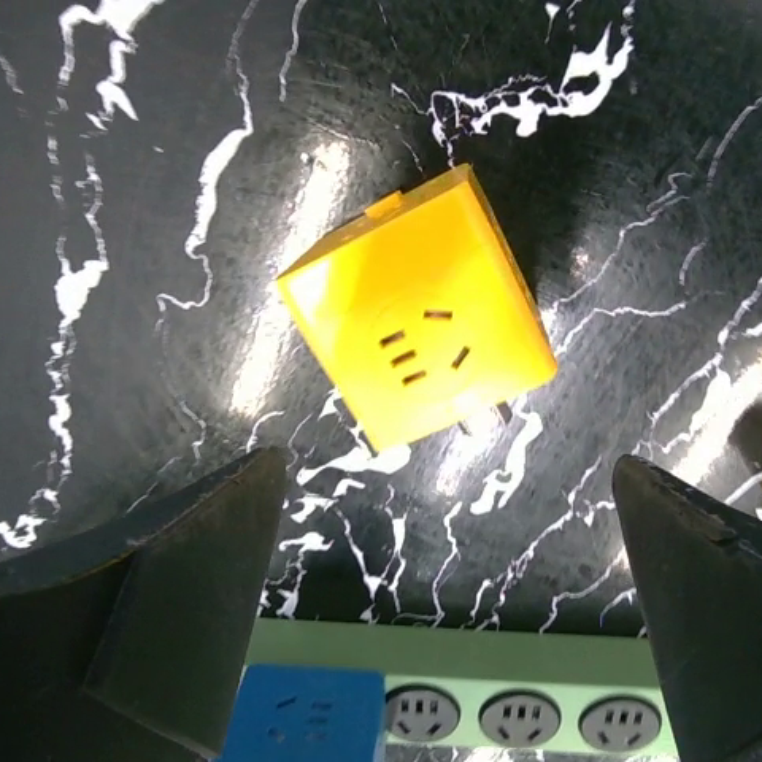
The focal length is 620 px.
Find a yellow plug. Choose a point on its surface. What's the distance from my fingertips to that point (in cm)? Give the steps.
Where the fingertips would meet: pixel (450, 467), depth: about 14.9 cm
Yellow plug: pixel (411, 305), depth: about 16.2 cm
Ahead = object depth - fingertip depth = 16.2 - 14.9 = 1.3 cm
Right of the fingertips: about -1.0 cm
Down from the fingertips: about -4.1 cm
Distance = sqrt(ahead^2 + right^2 + down^2) = sqrt(1.3^2 + (-1.0)^2 + (-4.1)^2) = 4.4 cm
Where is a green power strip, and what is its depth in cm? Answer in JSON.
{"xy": [577, 670], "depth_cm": 27.3}
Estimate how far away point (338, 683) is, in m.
0.254
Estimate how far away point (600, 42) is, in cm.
18.9
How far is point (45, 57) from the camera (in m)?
0.194
